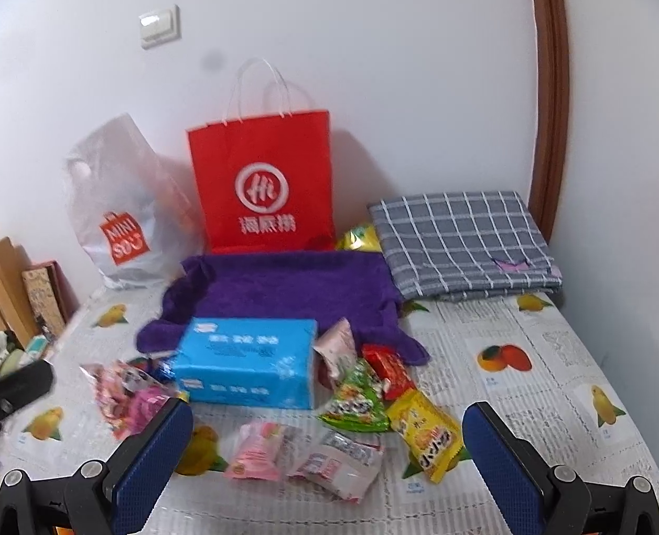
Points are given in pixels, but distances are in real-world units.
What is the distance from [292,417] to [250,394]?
5.0cm

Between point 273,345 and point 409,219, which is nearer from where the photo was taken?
point 273,345

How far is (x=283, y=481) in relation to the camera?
0.800 feet

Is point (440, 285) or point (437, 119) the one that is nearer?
point (440, 285)

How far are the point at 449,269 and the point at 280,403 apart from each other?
1.107 ft

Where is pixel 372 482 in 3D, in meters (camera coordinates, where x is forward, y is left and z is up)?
(0.241, -0.040, -0.191)

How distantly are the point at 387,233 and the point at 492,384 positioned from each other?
310 millimetres

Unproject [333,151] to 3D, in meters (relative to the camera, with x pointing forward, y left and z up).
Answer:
(0.591, -0.007, 0.223)

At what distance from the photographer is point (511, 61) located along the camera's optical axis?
48.0 centimetres

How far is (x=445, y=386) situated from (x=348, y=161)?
0.442 meters

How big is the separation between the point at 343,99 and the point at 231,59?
221 millimetres

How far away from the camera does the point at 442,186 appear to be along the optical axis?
62.2 centimetres

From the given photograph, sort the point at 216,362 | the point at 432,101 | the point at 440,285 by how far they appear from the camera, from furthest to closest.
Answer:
the point at 432,101, the point at 440,285, the point at 216,362

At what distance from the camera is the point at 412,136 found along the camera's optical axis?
1.892 feet

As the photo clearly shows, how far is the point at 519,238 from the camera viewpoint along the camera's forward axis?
22.08 inches

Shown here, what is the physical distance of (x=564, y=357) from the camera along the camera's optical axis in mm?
352

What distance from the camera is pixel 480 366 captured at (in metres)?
0.360

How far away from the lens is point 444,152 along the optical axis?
1.932 ft

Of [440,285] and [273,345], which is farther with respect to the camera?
[440,285]

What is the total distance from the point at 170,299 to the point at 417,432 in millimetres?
383

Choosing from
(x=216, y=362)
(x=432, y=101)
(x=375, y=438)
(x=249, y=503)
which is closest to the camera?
(x=249, y=503)

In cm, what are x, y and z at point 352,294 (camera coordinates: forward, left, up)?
(49.8, -3.6, -4.2)

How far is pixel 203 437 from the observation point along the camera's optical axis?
28.6 centimetres
